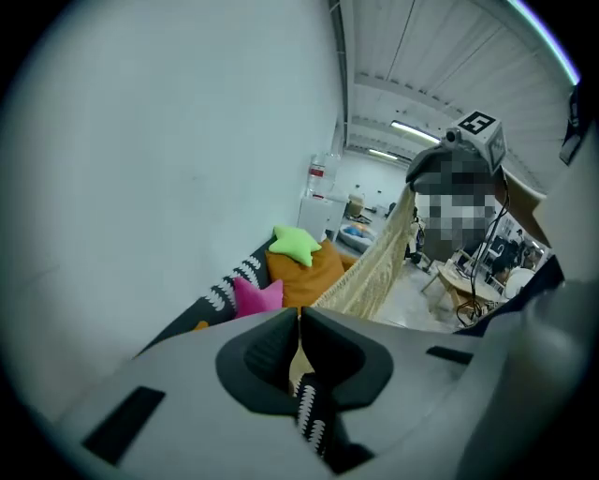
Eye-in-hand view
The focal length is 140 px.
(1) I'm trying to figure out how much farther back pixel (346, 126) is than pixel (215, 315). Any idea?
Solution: 292.3 centimeters
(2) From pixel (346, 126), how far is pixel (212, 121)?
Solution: 455.8 centimeters
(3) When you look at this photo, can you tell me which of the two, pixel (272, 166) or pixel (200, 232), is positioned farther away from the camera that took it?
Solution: Pixel (272, 166)
